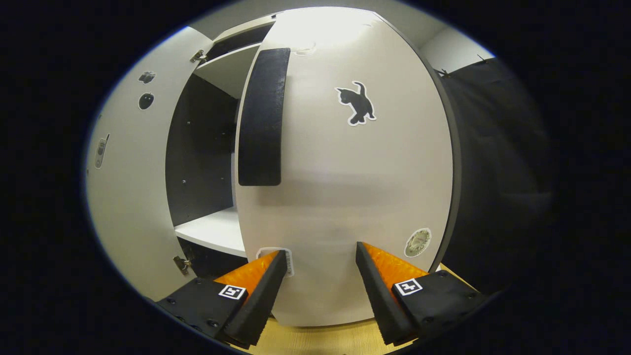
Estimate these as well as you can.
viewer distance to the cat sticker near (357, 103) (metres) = 0.133
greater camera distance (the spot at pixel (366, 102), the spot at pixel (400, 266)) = spot at pixel (366, 102)
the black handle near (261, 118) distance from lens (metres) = 0.102
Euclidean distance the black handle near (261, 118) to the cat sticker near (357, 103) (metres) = 0.093
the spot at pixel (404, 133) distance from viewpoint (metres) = 0.139
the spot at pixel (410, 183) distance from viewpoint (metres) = 0.144
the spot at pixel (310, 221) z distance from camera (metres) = 0.142
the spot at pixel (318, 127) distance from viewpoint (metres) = 0.134
